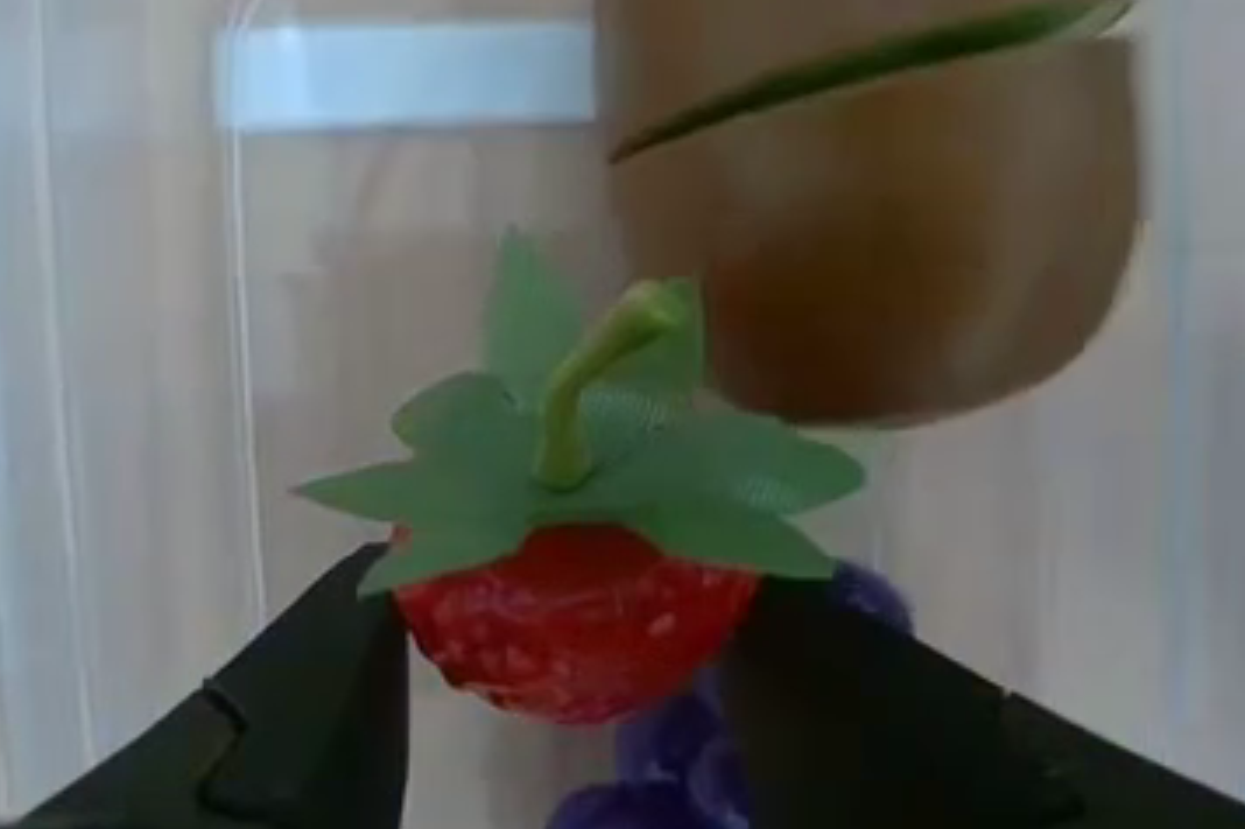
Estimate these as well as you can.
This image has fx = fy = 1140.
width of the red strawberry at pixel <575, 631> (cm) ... 2.3
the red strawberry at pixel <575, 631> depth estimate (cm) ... 8.7
